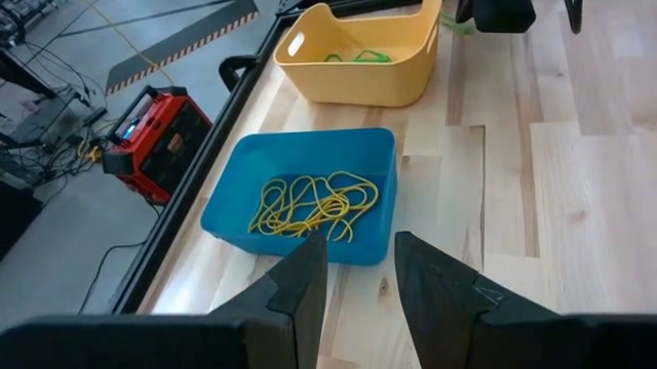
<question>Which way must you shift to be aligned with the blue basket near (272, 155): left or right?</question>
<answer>left</answer>
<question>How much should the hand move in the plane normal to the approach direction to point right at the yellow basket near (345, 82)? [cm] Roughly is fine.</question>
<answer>right by 1 cm, up by 4 cm</answer>
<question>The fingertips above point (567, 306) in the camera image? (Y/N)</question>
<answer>Y</answer>
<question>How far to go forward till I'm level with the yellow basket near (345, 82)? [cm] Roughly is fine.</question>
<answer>33 cm</answer>
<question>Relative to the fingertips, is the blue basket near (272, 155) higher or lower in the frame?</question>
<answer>higher</answer>
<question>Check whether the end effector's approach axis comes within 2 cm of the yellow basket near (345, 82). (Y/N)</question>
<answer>N</answer>
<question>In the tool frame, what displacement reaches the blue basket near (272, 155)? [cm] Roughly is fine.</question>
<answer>left by 8 cm, down by 4 cm, forward by 29 cm</answer>
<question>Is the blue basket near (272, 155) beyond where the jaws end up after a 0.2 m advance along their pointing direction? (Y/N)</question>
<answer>Y</answer>
